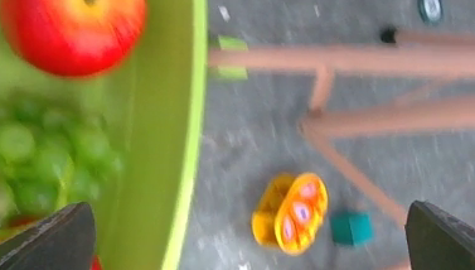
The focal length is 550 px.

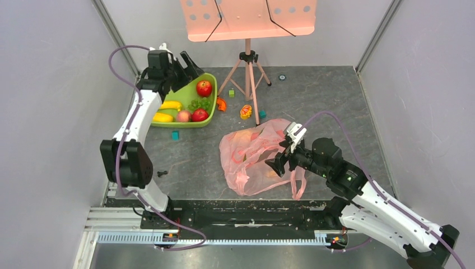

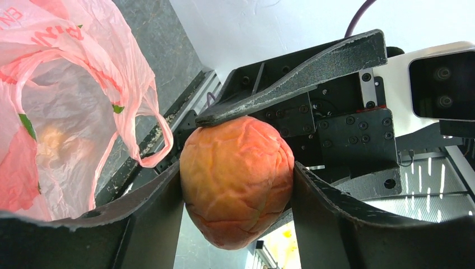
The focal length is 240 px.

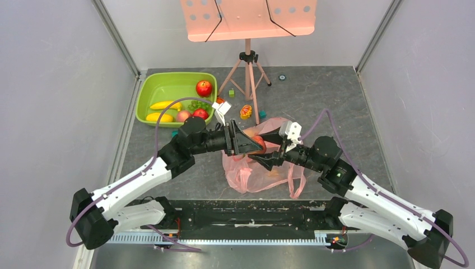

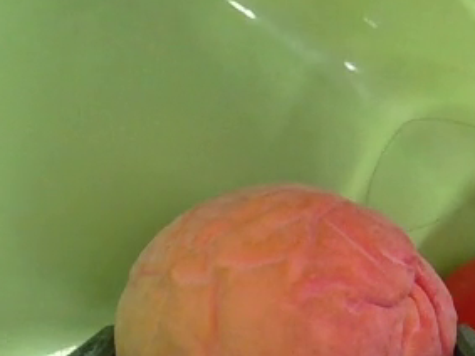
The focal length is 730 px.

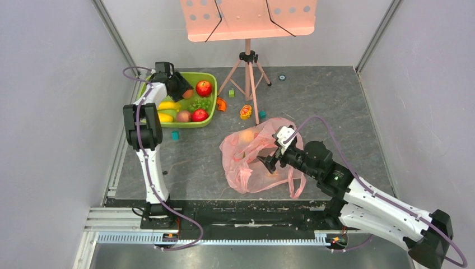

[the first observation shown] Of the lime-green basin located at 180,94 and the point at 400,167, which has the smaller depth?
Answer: The lime-green basin located at 180,94
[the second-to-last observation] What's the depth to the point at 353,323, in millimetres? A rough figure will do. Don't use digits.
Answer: One hundred ten millimetres
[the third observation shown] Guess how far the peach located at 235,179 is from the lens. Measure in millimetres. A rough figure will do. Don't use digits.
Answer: One hundred eight millimetres
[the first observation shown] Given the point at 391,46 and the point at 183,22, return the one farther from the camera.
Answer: The point at 391,46
